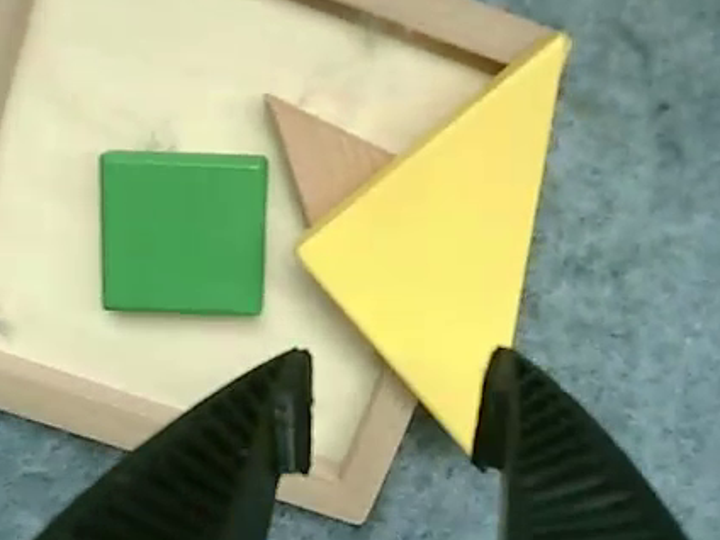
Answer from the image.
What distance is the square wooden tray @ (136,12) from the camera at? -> Approx. 16.5 centimeters.
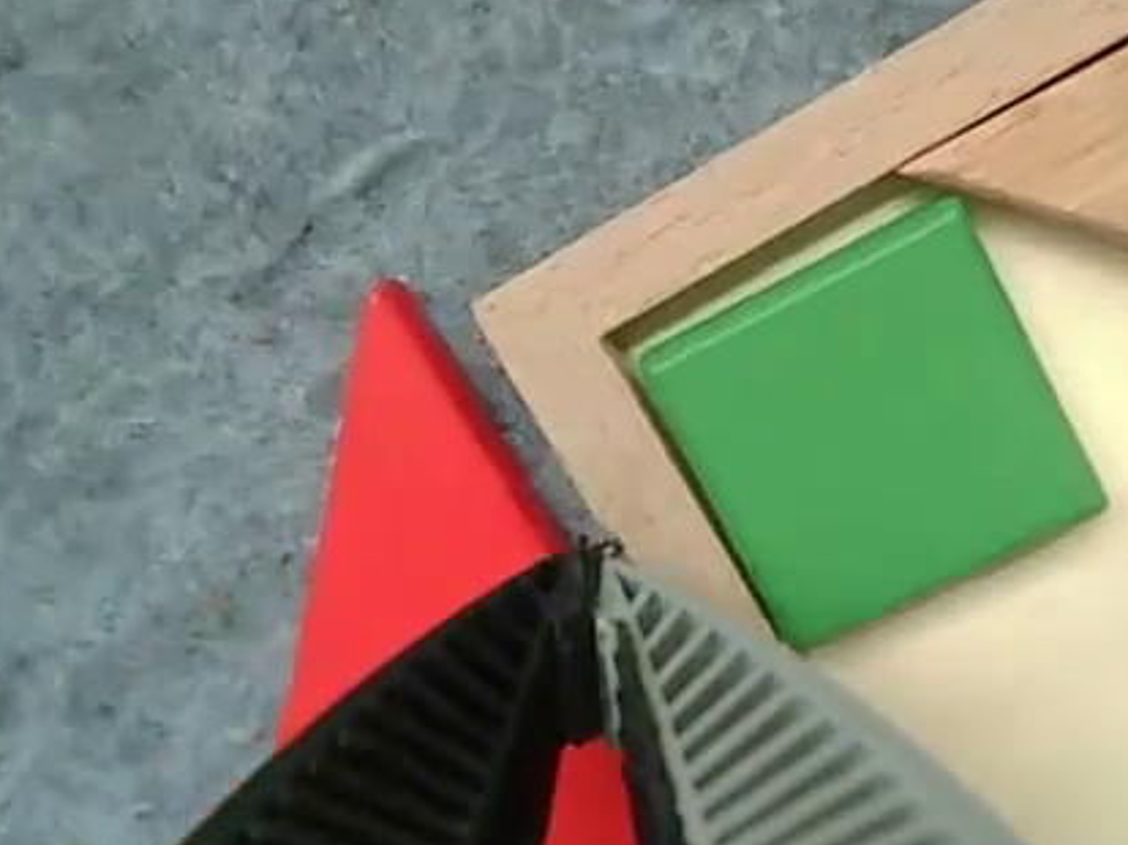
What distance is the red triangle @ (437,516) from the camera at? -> Approx. 13.1 centimeters.
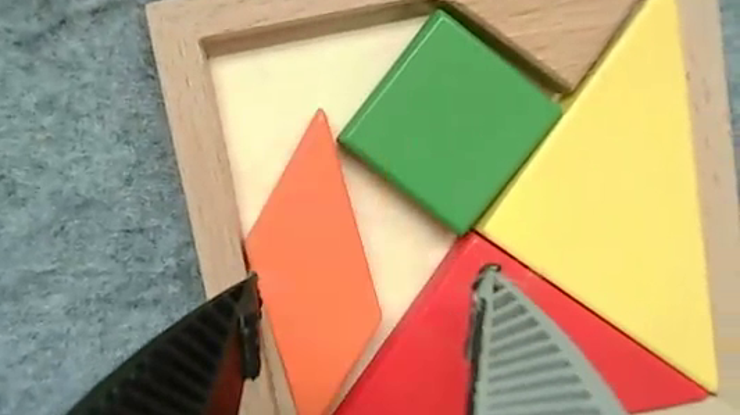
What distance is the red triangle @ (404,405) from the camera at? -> Approx. 14.4 centimeters.
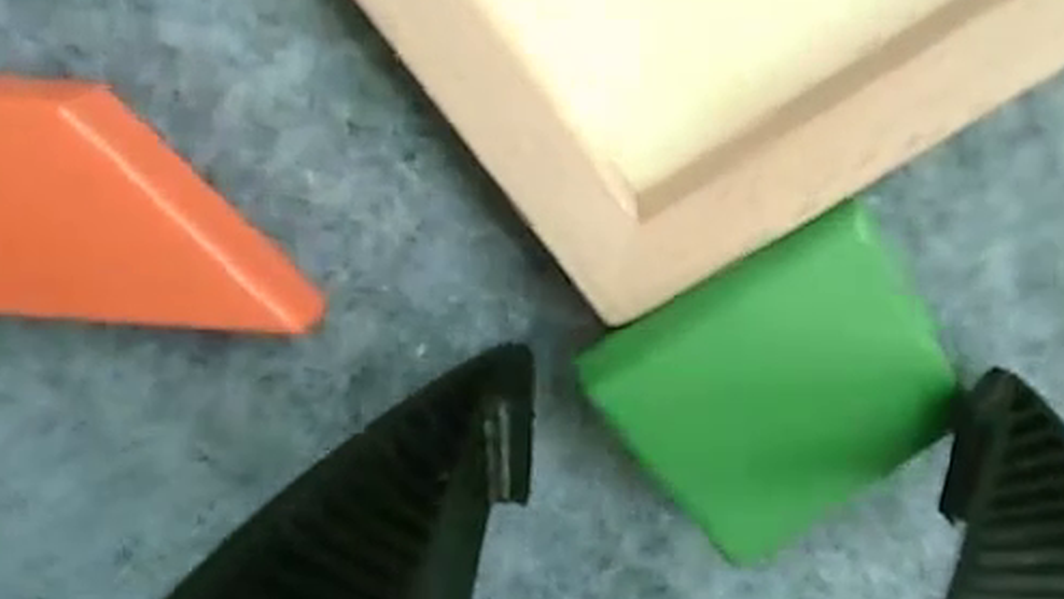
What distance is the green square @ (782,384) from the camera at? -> Approx. 10.6 centimeters.
